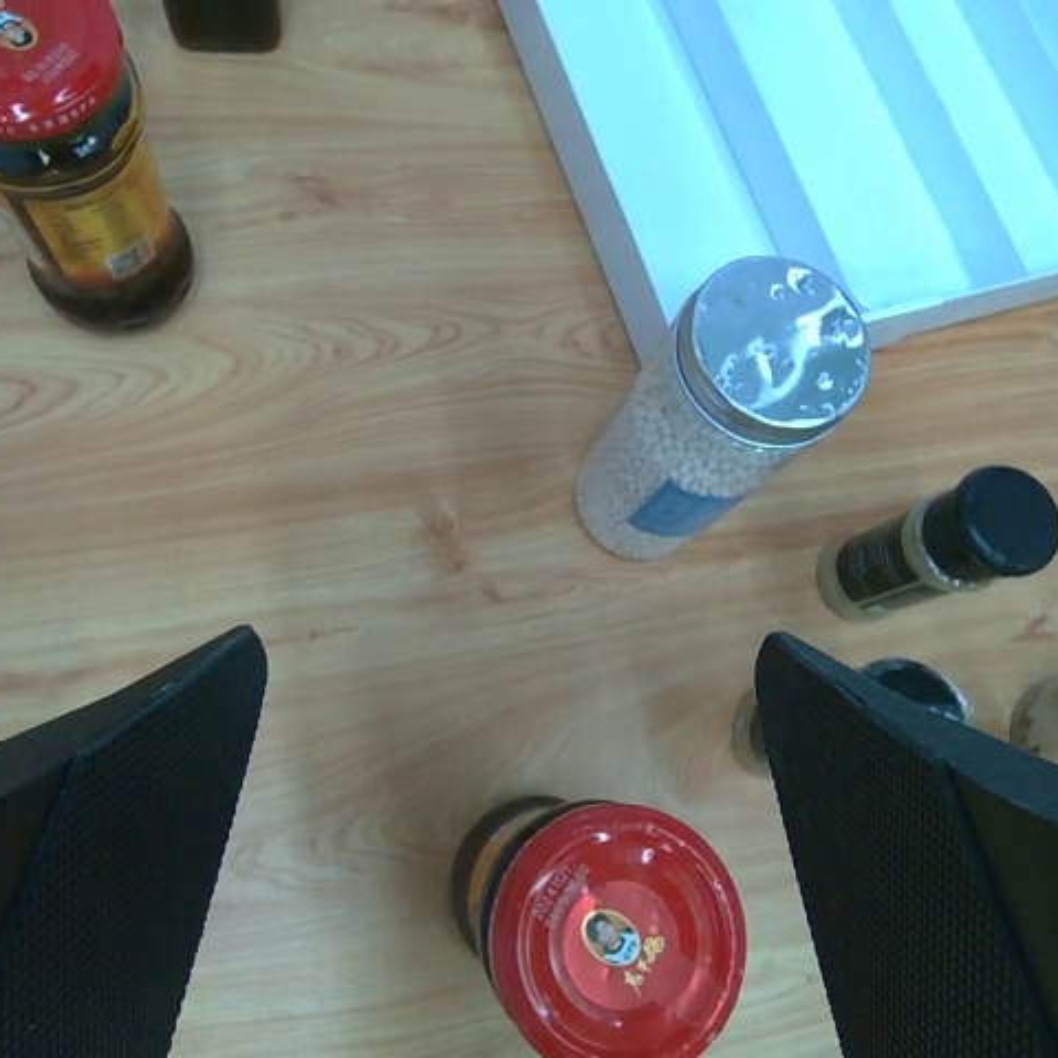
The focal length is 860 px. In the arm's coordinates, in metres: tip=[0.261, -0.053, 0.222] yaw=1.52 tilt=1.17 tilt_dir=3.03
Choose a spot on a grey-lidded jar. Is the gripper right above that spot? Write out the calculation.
Grey-lidded jar: at (761, 364)
Where the gripper would land: (440, 742)
Offset right in the image: about 0.081 m
Offset up in the image: about 0.096 m
Image right, in the arm's axes = (cos(yaw), sin(yaw)) = (cos(1.52), sin(1.52)) = (0.051, 0.999)
Image up, in the arm's axes = (-sin(yaw), cos(yaw)) = (-0.999, 0.051)
Move = offset right * image right + offset up * image up = 0.081 * (0.051, 0.999) + 0.096 * (-0.999, 0.051) = (-0.092, 0.086) m
Target = tip + move = (0.261, -0.053) + (-0.092, 0.086) = (0.169, 0.033) m
Length of the move = sqrt((-0.092)^2 + 0.086^2) = 0.126 m
Lined up (within 0.02 m)? 0.126 >= 0.02, so no
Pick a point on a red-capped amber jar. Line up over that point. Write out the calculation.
Red-capped amber jar: at (23, 87)
Where the gripper would land: (440, 742)
Offset right in the image: about -0.136 m
Offset up in the image: about 0.175 m
Image right, in the arm's axes = (cos(yaw), sin(yaw)) = (cos(1.52), sin(1.52)) = (0.051, 0.999)
Image up, in the arm's axes = (-sin(yaw), cos(yaw)) = (-0.999, 0.051)
Move = offset right * image right + offset up * image up = -0.136 * (0.051, 0.999) + 0.175 * (-0.999, 0.051) = (-0.182, -0.127) m
Target = tip + move = (0.261, -0.053) + (-0.182, -0.127) = (0.079, -0.180) m
Length of the move = sqrt((-0.182)^2 + (-0.127)^2) = 0.222 m
Lined up before moving (within 0.02 m)? 0.222 >= 0.02, so no
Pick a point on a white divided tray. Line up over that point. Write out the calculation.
White divided tray: at (968, 159)
Where the gripper would land: (440, 742)
Offset right in the image: about 0.264 m
Offset up in the image: about 0.298 m
Image right, in the arm's axes = (cos(yaw), sin(yaw)) = (cos(1.52), sin(1.52)) = (0.051, 0.999)
Image up, in the arm's axes = (-sin(yaw), cos(yaw)) = (-0.999, 0.051)
Move = offset right * image right + offset up * image up = 0.264 * (0.051, 0.999) + 0.298 * (-0.999, 0.051) = (-0.284, 0.279) m
Target = tip + move = (0.261, -0.053) + (-0.284, 0.279) = (-0.023, 0.226) m
Length of the move = sqrt((-0.284)^2 + 0.279^2) = 0.398 m
Lined up before moving (within 0.02 m)? 0.398 >= 0.02, so no
